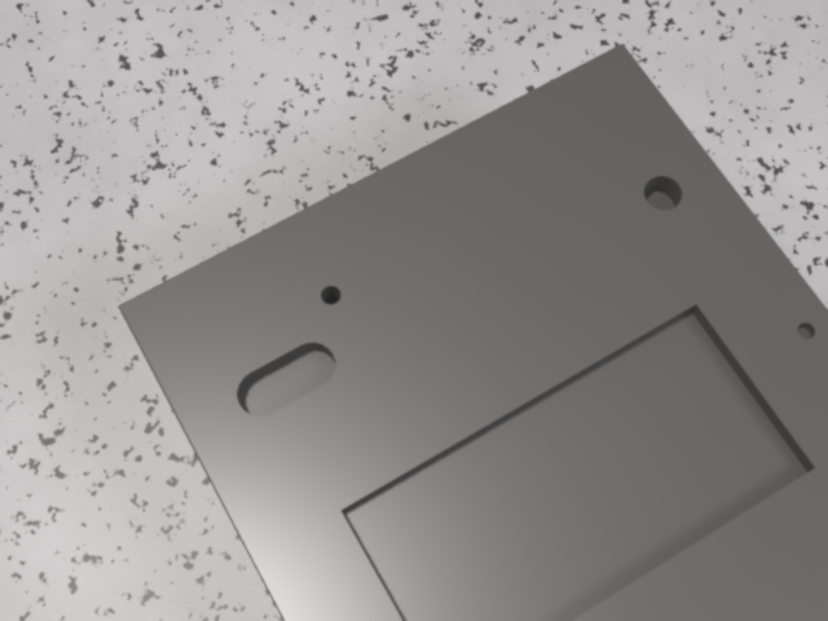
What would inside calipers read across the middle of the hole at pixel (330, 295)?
0.2 inches
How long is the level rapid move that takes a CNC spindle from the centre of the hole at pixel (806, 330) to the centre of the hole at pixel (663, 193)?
2.0 inches
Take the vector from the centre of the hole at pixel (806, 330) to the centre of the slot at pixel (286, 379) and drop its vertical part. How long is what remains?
5.1 inches
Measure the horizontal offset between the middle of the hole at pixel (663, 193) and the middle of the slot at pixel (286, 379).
4.2 inches
